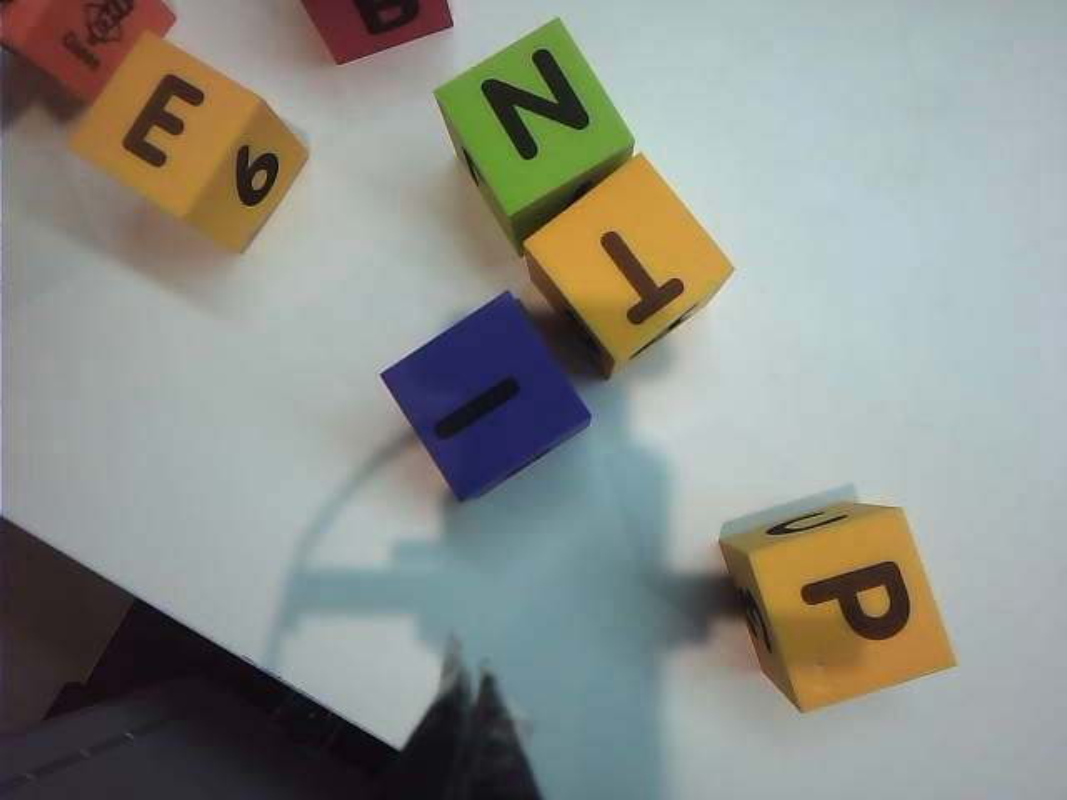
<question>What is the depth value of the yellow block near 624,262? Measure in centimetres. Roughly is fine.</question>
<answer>25 cm</answer>
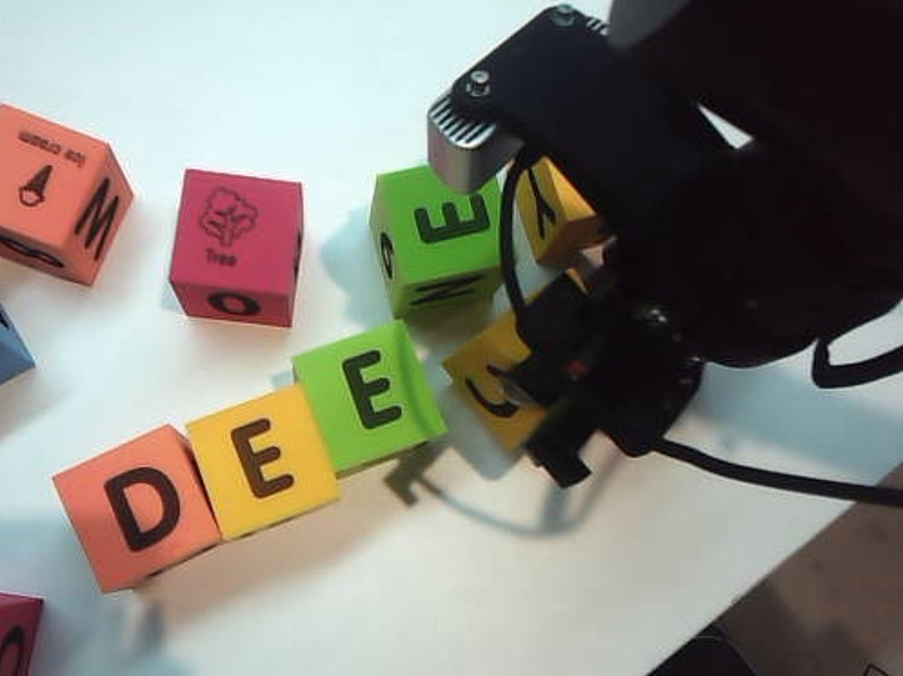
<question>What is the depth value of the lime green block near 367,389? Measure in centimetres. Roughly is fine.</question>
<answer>34 cm</answer>
